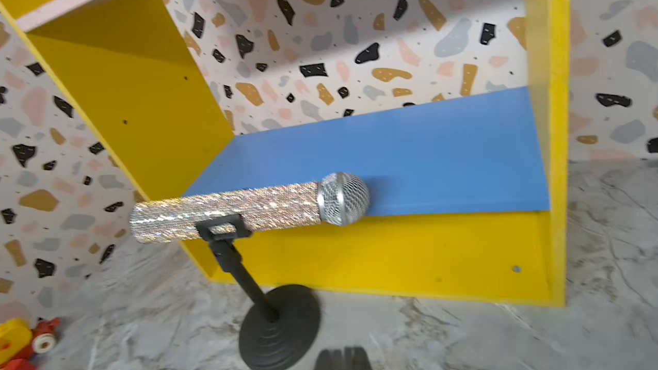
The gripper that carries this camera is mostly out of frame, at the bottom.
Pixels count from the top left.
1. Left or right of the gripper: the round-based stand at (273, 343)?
left
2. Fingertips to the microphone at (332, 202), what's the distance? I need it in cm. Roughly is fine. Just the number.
23
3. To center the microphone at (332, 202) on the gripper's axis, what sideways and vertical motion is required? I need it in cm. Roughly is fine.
1 to the left, 8 down
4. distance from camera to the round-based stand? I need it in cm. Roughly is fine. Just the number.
43
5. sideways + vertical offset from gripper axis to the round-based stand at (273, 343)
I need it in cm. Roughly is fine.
9 to the left, 28 down
